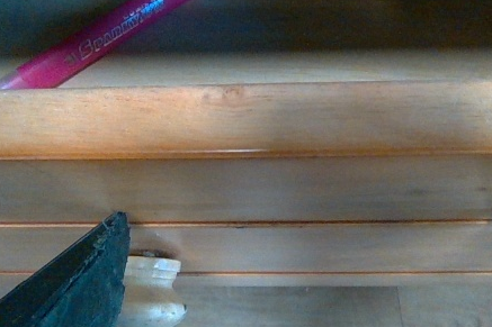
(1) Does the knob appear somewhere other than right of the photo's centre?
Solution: Yes
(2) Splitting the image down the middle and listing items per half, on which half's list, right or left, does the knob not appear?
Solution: Right
